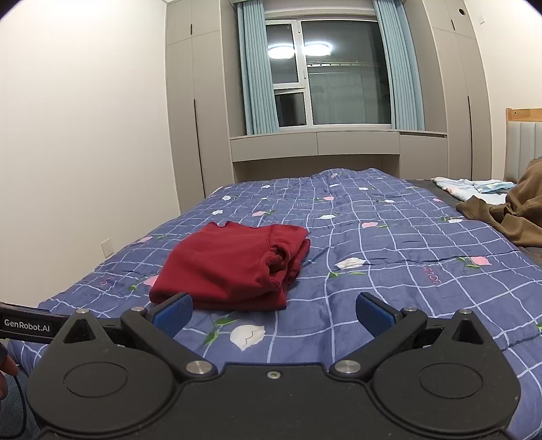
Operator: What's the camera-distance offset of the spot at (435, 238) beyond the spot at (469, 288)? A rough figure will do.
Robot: 0.2 m
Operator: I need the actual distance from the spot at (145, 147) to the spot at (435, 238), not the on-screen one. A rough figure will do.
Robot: 1.9 m
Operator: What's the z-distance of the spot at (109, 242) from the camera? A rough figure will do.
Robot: 1.3 m
